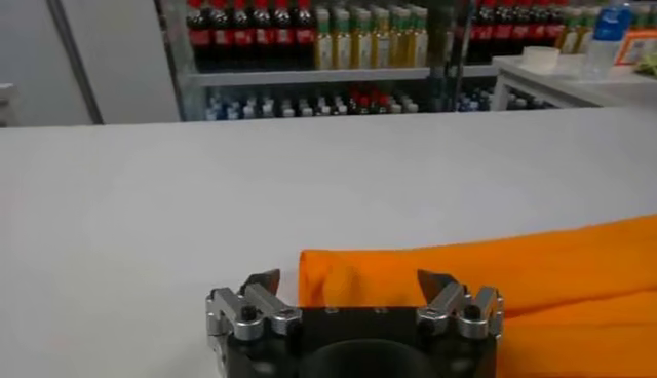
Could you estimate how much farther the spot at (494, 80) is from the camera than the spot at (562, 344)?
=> 122.2 cm
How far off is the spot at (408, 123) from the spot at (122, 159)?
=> 44.3 cm
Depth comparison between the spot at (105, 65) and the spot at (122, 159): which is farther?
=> The spot at (105, 65)
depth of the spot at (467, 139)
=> 52.5 cm
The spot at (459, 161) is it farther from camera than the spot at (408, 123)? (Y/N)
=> N
